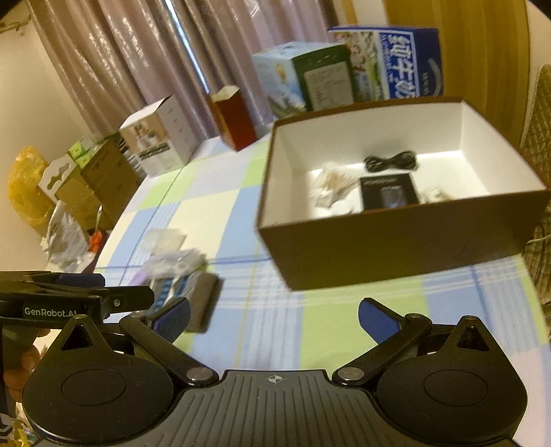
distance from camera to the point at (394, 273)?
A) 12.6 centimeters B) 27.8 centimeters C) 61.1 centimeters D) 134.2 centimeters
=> B)
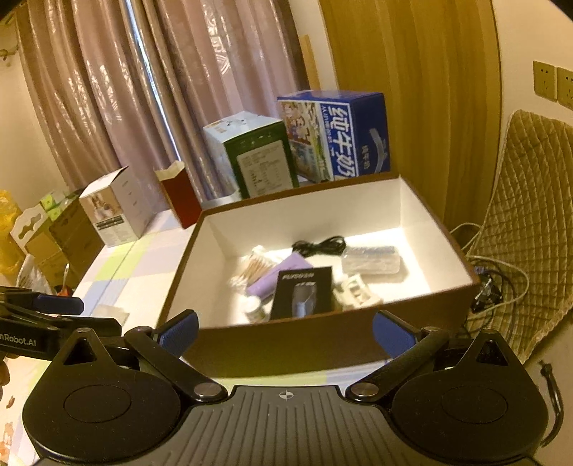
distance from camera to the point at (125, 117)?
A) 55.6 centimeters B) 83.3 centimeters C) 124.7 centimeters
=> C)
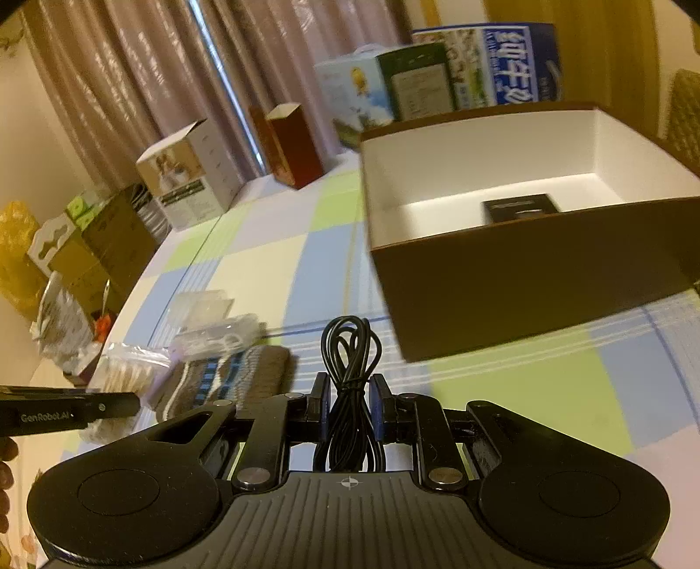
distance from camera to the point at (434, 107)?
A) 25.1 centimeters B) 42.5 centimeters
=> B)
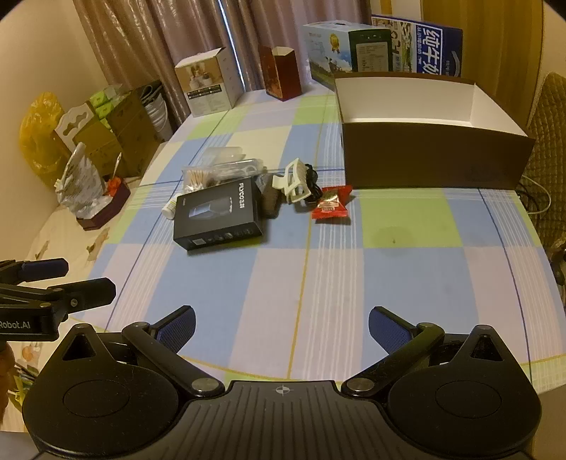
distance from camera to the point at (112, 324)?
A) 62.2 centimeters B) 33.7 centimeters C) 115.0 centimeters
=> B)
